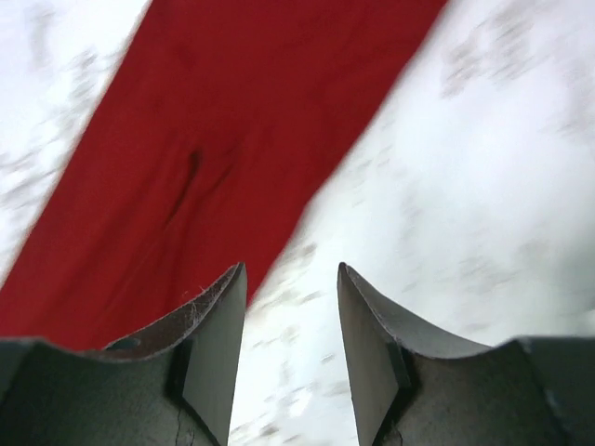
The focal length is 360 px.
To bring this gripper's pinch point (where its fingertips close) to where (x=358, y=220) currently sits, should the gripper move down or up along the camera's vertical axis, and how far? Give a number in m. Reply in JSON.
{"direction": "up", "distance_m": 0.024}

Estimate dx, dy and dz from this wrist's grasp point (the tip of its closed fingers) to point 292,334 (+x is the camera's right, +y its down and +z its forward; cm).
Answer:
(-0.1, 7.8, 17.5)

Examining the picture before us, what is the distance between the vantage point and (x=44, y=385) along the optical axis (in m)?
0.036

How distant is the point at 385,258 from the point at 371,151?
0.313 feet

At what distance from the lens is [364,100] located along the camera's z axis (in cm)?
32.0

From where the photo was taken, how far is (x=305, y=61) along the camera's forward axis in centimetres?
32.7

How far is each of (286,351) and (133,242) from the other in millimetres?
175

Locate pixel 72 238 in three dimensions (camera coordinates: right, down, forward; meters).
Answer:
(-0.218, 0.014, 0.352)

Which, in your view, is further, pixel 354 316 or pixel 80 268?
pixel 80 268

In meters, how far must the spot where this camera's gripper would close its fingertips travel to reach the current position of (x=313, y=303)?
0.182

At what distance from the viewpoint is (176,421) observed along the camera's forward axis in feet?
0.215

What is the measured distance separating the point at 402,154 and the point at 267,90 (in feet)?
0.440

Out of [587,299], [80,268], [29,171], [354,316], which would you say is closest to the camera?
[354,316]

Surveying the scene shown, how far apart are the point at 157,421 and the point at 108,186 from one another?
1.106ft

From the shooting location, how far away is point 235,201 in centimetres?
32.8

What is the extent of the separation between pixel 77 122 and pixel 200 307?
354 mm

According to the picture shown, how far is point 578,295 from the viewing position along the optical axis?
29.5 cm

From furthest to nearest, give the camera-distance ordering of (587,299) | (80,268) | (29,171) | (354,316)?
1. (29,171)
2. (80,268)
3. (587,299)
4. (354,316)

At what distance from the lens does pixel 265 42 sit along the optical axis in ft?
1.094

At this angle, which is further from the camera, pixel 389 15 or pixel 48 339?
pixel 48 339

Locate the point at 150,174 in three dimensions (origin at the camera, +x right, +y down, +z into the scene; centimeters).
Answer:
(-13.8, -4.7, 34.3)

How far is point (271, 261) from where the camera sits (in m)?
0.325

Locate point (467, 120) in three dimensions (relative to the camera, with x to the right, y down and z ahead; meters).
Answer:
(0.149, -0.090, 0.314)

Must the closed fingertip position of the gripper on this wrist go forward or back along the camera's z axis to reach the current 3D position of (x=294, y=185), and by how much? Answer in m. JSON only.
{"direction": "forward", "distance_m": 0.172}

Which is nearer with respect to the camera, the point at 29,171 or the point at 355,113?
the point at 355,113

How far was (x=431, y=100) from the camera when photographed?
31.9cm

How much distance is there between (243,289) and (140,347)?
2.76 inches
